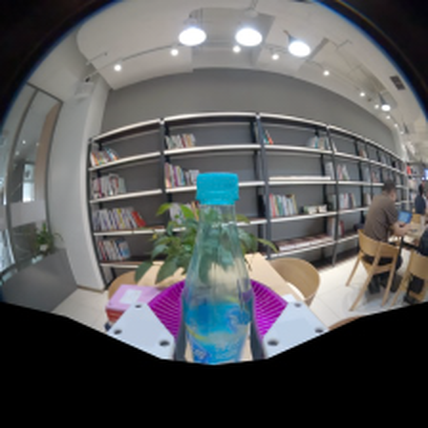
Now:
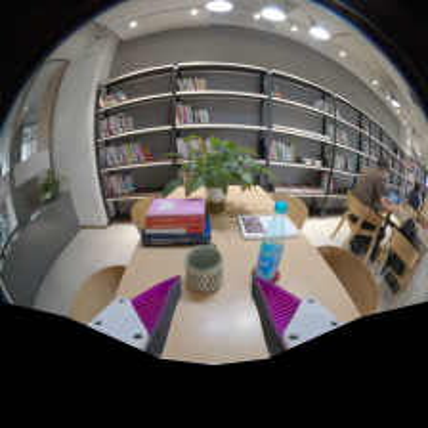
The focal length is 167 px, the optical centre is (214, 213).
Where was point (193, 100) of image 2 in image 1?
[183, 159]
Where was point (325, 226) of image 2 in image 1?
[339, 273]
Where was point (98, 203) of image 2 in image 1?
[93, 267]
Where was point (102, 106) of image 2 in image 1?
[93, 164]
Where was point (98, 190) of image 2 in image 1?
[92, 253]
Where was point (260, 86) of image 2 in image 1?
[252, 136]
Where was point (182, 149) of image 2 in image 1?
[175, 216]
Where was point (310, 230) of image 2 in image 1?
[323, 282]
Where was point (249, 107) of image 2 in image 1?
[242, 162]
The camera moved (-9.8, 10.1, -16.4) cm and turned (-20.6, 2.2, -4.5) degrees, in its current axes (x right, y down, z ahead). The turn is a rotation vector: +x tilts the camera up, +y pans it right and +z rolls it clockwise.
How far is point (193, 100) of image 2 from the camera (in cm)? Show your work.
In image 1: (183, 159)
Lens distortion: too large to triangulate
Estimated depth: about 172.7 cm
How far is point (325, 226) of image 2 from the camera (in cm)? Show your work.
In image 1: (339, 273)
Lens distortion: too large to triangulate
Estimated depth: about 206.1 cm
